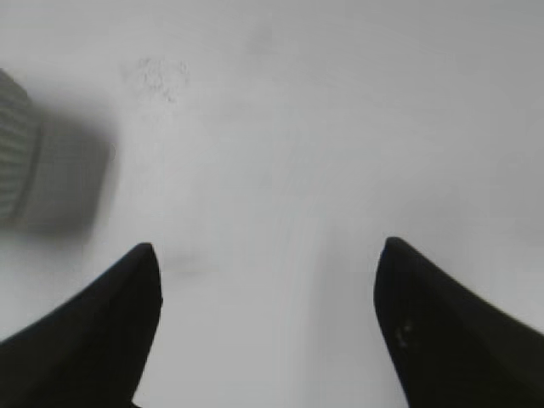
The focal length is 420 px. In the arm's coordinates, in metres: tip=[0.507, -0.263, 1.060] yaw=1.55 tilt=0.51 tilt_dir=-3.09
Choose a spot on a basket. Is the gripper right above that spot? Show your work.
Basket: pixel (16, 153)
Going straight down, the gripper lands at: (277, 239)
Gap right in the image ≈ -0.205 m
Gap up in the image ≈ 0.073 m
Image right, in the arm's axes = (cos(yaw), sin(yaw)) = (cos(1.55), sin(1.55)) = (0.021, 1.000)
Image up, in the arm's axes = (-sin(yaw), cos(yaw)) = (-1.000, 0.021)
Move = gap right × image right + gap up × image up = -0.205 × (0.021, 1.000) + 0.073 × (-1.000, 0.021) = (-0.077, -0.203) m
Target = tip + move = (0.507, -0.263) + (-0.077, -0.203) = (0.430, -0.466) m
Distance to move = √((-0.077)² + (-0.203)²) = 0.217 m
Lined up (within 0.02 m)? 0.217 ≥ 0.02, so no
